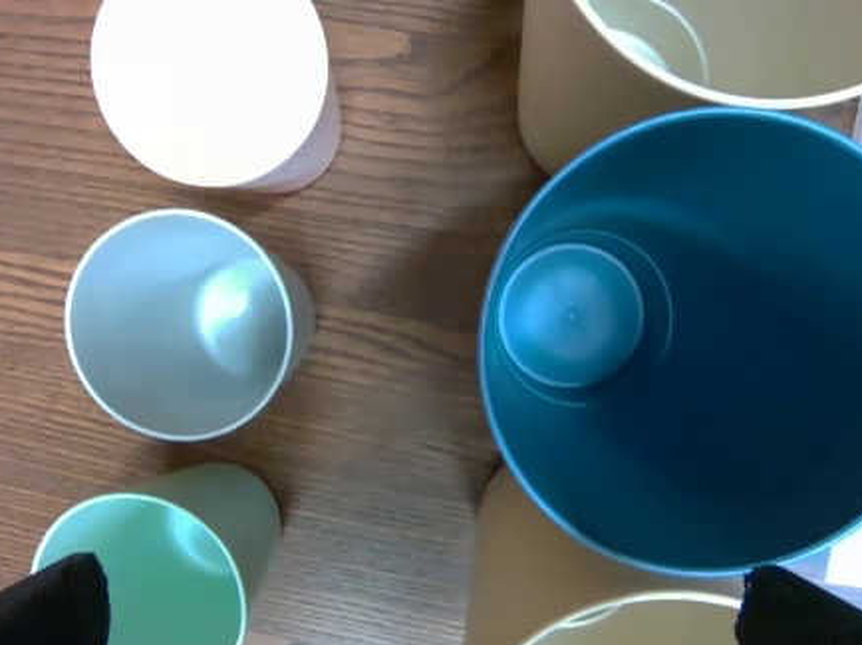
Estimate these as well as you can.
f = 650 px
is the mint cup @ <181, 538> right of your jaws? Return JSON.
=> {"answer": false}
With the mint cup @ <181, 538> as reference, answer right or left: where is the big blue cup @ <719, 338> in the image? Return JSON.
=> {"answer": "right"}
In the image, is the big blue cup @ <719, 338> down or up with respect to the mint cup @ <181, 538>? Return JSON.
=> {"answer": "up"}
